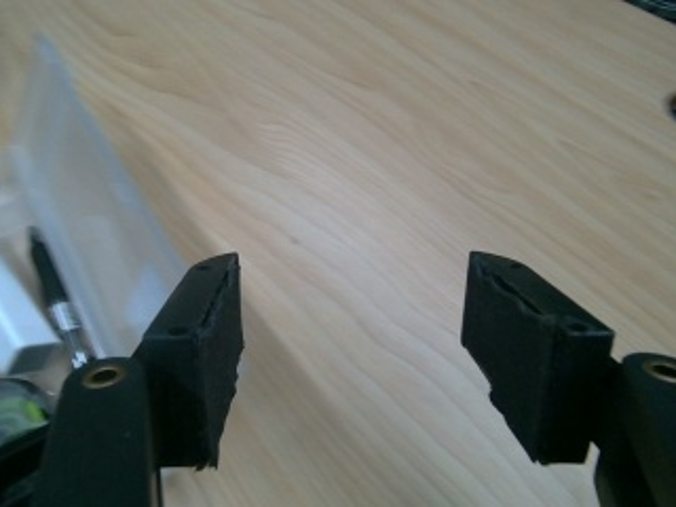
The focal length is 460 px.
Prompt: Okay, pixel column 180, row 195 versus pixel column 13, row 64: which one's closer to the camera?
Response: pixel column 180, row 195

Prompt: Is the case @ column 26, row 265 further back in the scene than pixel column 472, row 438? (Y/N)
Response: Y

Prompt: Checking: how far is the pen @ column 58, row 296 from my camera right now? I need it in centimeters. Digits only.
Response: 22.0

Prompt: Would you say pixel column 1, row 290 lies more than 9 centimeters from where the camera is? (Y/N)
Response: Y

Prompt: Is pixel column 628, row 233 less than 10 centimeters away from where the picture was taken? (Y/N)
Response: N

Prompt: What's the extra depth of pixel column 381, row 224 beyond pixel column 47, row 372? I need it in centimeters. Digits only.
Response: 5.5

Prompt: Estimate the true distance between the case @ column 26, row 265 and the pen @ column 58, row 296. I need it in centimeters. Digits only.
Response: 3.1

Prompt: How far would I have to move to get from pixel column 180, row 195 to pixel column 472, row 438 in a straight line? I need it in centimeters. Digits only.
Response: 19.6

